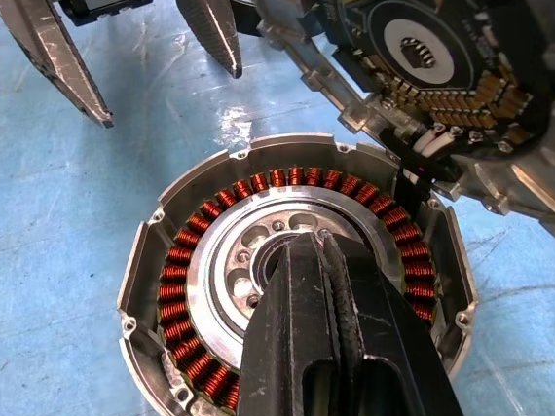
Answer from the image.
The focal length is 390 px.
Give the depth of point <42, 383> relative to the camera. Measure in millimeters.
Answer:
~118 mm.
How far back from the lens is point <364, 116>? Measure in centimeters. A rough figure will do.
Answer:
~11 cm.
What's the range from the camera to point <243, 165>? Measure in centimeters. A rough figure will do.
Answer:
~13 cm.
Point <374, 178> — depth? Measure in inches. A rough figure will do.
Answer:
~5 in.
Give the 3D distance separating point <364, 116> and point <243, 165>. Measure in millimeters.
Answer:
~43 mm.
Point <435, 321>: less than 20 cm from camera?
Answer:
Yes.
